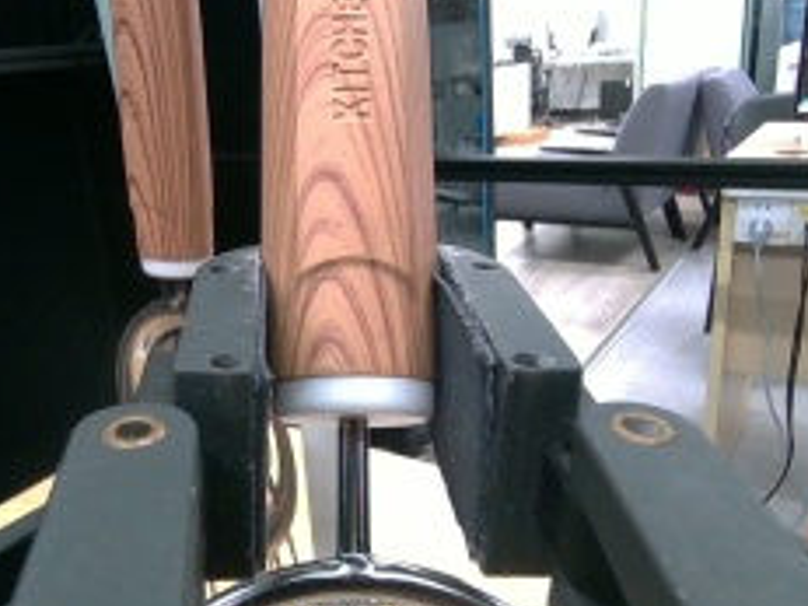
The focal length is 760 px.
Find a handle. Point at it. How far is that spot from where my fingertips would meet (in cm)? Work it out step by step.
Where the fingertips would meet: at (362, 335), depth ≈ 11.2 cm
Handle: at (348, 124), depth ≈ 10.3 cm
Forward = object depth − fingertip depth = 10.3 − 11.2 = -0.9 cm
Right of the fingertips ≈ -0.3 cm
Down from the fingertips ≈ -2.9 cm
Distance = √(forward² + right² + down²) = √((-0.9)² + (-0.3)² + (-2.9)²) = 3.1 cm
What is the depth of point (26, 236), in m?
1.341
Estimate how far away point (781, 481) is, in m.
1.608
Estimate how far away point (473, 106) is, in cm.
219.3
